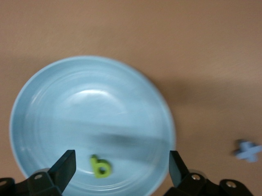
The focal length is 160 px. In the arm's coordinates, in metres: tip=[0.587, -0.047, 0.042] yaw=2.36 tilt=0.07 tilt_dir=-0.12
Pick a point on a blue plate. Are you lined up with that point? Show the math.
Blue plate: pixel (49, 106)
Going straight down, the gripper lands at: (126, 142)
Gap right in the image ~ -0.100 m
Gap up in the image ~ 0.049 m
Image right, in the arm's axes = (cos(yaw), sin(yaw)) = (cos(2.36), sin(2.36)) = (-0.710, 0.704)
Image up, in the arm's axes = (-sin(yaw), cos(yaw)) = (-0.704, -0.710)
Move = gap right * image right + gap up * image up = -0.100 * (-0.710, 0.704) + 0.049 * (-0.704, -0.710) = (0.037, -0.105) m
New position = tip + move = (0.587, -0.047) + (0.037, -0.105) = (0.624, -0.152) m
Length of the move = sqrt(0.037**2 + (-0.105)**2) = 0.111 m
Lined up (within 0.02 m)? 0.111 >= 0.02, so no
